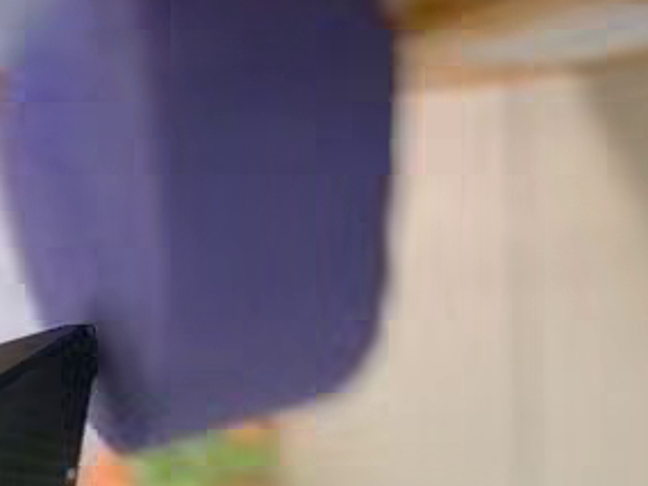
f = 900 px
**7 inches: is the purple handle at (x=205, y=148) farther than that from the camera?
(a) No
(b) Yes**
(a)

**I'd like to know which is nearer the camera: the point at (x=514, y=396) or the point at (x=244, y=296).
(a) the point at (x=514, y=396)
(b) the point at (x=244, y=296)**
(b)

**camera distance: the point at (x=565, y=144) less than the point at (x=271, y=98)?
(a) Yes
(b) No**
(b)

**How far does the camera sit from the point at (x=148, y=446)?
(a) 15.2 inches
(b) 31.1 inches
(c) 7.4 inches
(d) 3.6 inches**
(d)

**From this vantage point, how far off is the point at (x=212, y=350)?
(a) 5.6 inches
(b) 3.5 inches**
(b)

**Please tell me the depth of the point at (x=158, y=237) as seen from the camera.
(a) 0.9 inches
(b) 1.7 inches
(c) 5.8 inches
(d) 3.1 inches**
(d)

